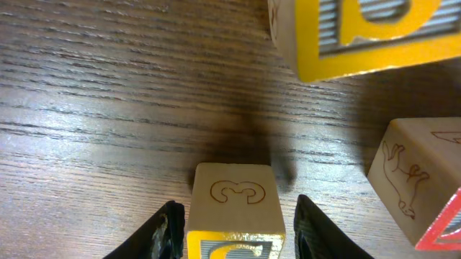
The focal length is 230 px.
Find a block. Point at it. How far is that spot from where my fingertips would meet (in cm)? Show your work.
Where the fingertips would meet: pixel (228, 212), depth ≈ 9.5 cm
Block: pixel (235, 226), depth ≈ 6.9 cm
Forward = object depth − fingertip depth = 6.9 − 9.5 = -2.6 cm
Right of the fingertips ≈ 0.2 cm
Down from the fingertips ≈ -0.5 cm
Total distance = √(forward² + right² + down²) = √((-2.6)² + 0.2² + (-0.5)²) = 2.7 cm
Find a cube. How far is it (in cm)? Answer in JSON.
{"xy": [354, 37], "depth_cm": 3.7}
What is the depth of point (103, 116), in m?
0.081
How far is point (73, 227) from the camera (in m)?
0.116
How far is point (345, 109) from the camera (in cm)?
7.9
